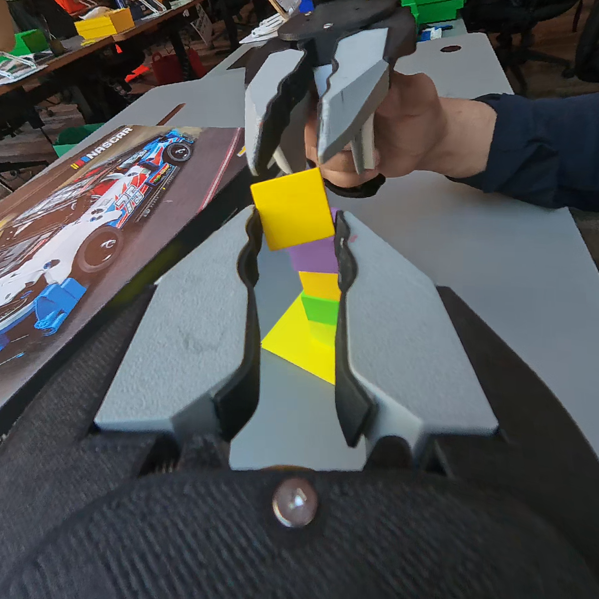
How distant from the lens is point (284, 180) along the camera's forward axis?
12.2 cm

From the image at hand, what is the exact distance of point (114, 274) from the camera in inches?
10.16

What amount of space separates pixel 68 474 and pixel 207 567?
2.8cm

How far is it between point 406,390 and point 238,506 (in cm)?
3.5

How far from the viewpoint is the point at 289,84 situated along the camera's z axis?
6.79 inches

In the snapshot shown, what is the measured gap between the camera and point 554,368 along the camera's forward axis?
22.5cm

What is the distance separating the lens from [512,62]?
193.9 cm

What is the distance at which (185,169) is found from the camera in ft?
1.139

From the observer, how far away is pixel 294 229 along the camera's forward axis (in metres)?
0.128

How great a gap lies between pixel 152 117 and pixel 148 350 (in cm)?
76.7

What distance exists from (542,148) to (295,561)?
0.320 metres

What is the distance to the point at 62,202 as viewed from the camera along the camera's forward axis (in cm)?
35.8

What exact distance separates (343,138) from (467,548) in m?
0.130

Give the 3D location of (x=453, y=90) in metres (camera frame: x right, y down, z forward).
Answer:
(0.221, -0.305, 0.488)

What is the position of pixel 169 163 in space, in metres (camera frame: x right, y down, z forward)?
(-0.137, -0.145, 0.365)

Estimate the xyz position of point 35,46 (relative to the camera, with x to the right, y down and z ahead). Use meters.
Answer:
(-1.547, -1.482, 1.924)

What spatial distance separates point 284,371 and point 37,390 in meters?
0.145

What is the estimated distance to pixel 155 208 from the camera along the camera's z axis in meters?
0.310
